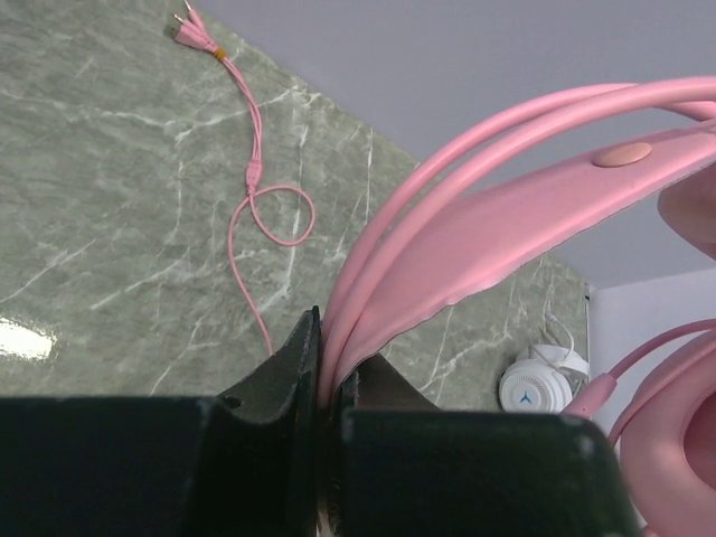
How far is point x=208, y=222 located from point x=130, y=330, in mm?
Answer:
Straight line: 124mm.
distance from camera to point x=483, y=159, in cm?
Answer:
9.3cm or so.
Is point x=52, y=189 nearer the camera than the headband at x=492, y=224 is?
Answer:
no
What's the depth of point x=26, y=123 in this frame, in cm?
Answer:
Somewhere near 34.9cm.
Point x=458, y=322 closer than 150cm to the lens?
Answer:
yes
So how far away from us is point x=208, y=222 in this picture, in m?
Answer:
The camera is 0.425m from point x=208, y=222.
